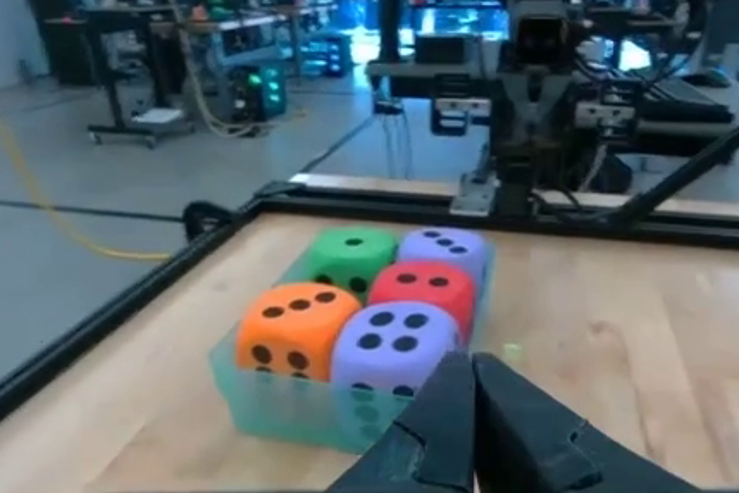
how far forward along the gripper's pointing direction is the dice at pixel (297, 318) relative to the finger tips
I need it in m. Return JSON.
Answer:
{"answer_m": 0.279}
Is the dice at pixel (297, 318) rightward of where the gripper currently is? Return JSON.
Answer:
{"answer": false}
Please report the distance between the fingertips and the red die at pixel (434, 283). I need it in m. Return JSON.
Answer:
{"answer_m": 0.359}
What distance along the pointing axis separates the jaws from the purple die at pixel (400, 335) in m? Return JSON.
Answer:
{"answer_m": 0.246}
